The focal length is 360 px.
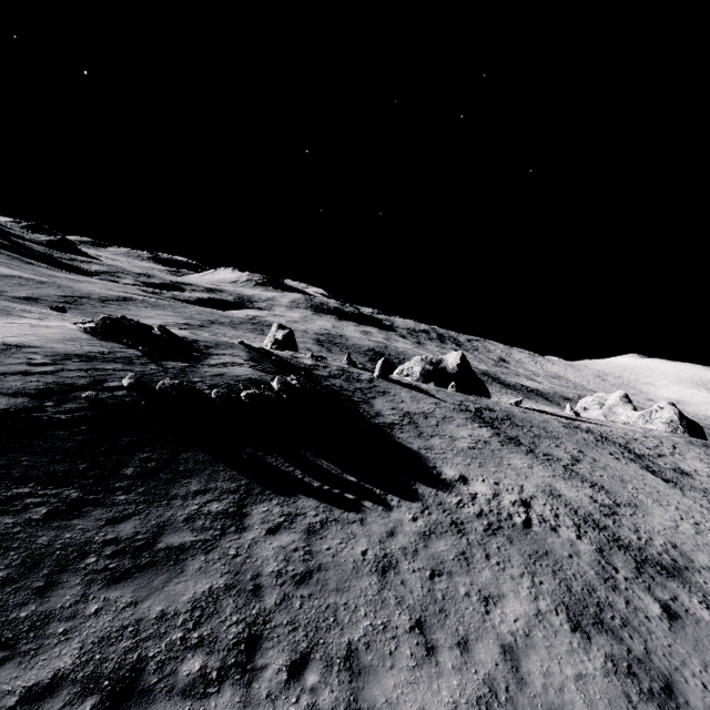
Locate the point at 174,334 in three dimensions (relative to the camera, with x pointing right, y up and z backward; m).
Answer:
(-13.08, 1.49, -25.77)

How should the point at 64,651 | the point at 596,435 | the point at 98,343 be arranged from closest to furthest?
the point at 64,651, the point at 98,343, the point at 596,435

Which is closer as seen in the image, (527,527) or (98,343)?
(527,527)

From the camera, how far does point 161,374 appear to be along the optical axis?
57.9 feet

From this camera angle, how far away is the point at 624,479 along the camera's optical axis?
1027 inches

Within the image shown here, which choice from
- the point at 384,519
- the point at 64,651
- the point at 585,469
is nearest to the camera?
the point at 64,651

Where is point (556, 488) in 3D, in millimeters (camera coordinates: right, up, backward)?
(11769, -7814, -20750)

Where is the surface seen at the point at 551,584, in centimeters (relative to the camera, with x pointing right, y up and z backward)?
(652, -758, -1175)

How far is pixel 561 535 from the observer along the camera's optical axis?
15273 millimetres

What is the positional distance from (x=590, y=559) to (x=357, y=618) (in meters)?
10.8

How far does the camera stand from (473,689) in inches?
295

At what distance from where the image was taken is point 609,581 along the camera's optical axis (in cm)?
1270

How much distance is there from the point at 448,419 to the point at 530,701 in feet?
74.2

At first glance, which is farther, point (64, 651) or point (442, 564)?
point (442, 564)

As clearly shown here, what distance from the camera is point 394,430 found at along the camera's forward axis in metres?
23.1

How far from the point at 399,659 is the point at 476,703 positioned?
5.38ft

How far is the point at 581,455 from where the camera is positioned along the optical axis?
3017cm

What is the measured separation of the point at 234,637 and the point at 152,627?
1.58 meters

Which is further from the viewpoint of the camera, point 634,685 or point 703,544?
point 703,544

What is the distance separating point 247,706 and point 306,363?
29485 millimetres

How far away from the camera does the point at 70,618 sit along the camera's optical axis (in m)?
6.56

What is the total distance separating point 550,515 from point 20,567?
62.9 ft

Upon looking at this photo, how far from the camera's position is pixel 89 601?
6.97 meters
